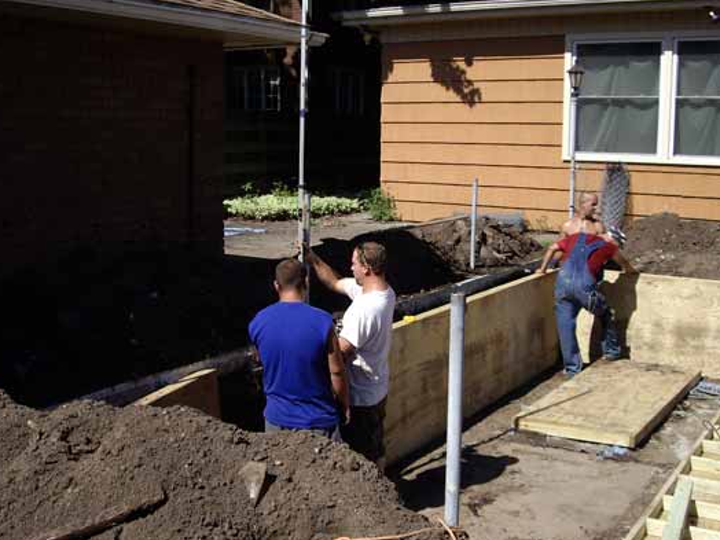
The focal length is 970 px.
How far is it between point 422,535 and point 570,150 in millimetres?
12528

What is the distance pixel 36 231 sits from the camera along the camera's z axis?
885cm

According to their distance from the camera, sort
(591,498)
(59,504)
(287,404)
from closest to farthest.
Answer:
(59,504) → (287,404) → (591,498)

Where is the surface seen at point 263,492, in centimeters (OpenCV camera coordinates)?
(-44, 100, 440)

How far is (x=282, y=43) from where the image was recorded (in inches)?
427

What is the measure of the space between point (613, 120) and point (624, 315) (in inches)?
203

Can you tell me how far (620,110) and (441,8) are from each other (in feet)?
11.4

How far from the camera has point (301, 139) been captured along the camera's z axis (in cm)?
794

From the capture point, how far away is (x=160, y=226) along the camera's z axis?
10.3 meters

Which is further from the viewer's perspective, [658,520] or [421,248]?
[421,248]

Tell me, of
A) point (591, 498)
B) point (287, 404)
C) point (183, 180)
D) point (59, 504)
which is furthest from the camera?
point (183, 180)

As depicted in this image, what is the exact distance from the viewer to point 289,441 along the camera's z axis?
4.82 m

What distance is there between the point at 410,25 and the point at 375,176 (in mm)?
9510

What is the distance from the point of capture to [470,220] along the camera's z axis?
13994mm

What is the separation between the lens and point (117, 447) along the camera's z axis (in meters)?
4.58

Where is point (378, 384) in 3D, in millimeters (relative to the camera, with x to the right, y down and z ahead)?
(121, 741, 6324)

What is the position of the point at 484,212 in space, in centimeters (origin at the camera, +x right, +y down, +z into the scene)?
(213, -99, 1661)

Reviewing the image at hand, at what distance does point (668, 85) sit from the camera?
48.9ft

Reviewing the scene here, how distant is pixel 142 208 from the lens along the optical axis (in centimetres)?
1001

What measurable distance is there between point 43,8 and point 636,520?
20.7ft

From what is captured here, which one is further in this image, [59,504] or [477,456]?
[477,456]

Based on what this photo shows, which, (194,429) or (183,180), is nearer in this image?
(194,429)

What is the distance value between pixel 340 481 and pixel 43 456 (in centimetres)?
138
